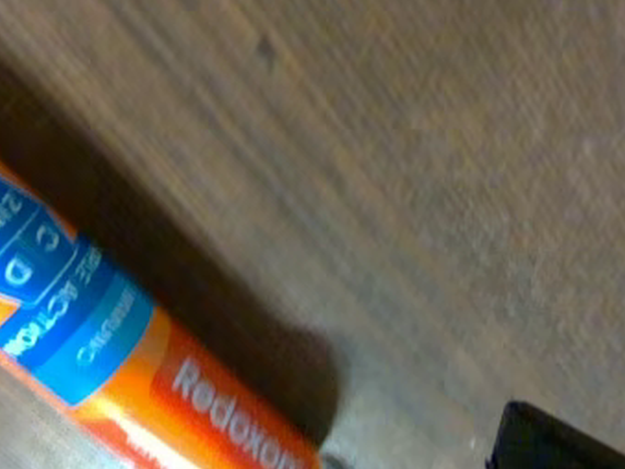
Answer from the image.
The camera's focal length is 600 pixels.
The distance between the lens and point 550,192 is 14.6 cm.
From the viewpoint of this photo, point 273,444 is 12.4 cm away.
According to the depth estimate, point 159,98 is 11.8 cm from the camera.
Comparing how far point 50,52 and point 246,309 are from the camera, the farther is point 246,309.
